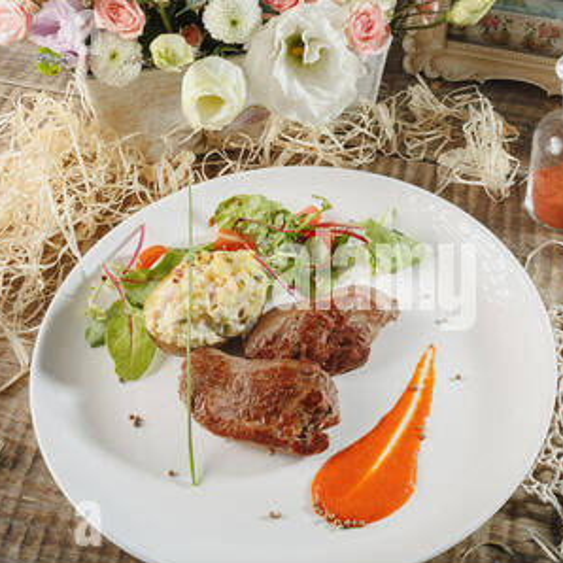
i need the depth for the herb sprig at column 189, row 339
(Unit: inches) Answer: About 26.4 inches.
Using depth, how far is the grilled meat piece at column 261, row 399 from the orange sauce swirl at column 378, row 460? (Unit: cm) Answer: About 6.8 centimetres.
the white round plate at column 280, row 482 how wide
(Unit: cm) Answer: About 26.8 centimetres.
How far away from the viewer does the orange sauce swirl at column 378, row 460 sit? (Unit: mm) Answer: About 680 millimetres.
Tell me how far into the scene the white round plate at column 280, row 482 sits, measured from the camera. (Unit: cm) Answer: About 67.0 centimetres.
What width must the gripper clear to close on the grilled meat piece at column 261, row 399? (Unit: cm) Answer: About 4.0 centimetres.
